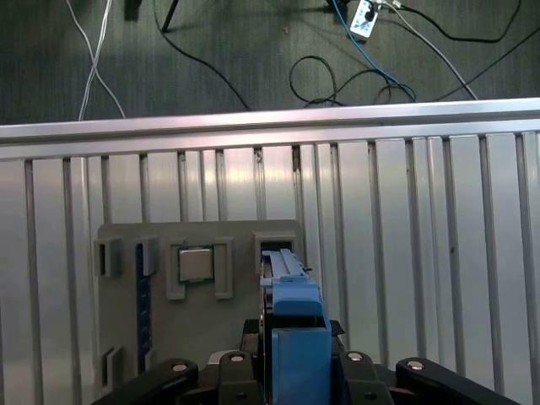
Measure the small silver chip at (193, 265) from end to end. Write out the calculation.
Real size ~ 3.2 cm
Edges: (179, 266), (212, 264)
Size in the image = sqrt((212 - 179)**2 + (266 - 264)**2) = 33 px
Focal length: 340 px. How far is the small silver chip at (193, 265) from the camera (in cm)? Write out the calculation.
Depth = focal length * real size / size in the image = 340 * 3.2 / 33 = 33.0 cm
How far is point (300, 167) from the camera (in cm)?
35.3
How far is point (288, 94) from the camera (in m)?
1.192
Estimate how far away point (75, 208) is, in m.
0.347
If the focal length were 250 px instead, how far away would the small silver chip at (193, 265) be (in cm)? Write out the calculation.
Depth = focal length * real size / size in the image = 250 * 3.2 / 33 = 24.2 cm
